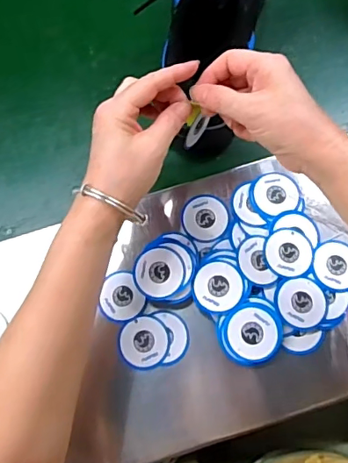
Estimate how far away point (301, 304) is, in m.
0.452
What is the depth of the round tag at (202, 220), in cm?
49.9
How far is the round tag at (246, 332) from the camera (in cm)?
44.5
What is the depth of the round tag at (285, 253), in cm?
46.7
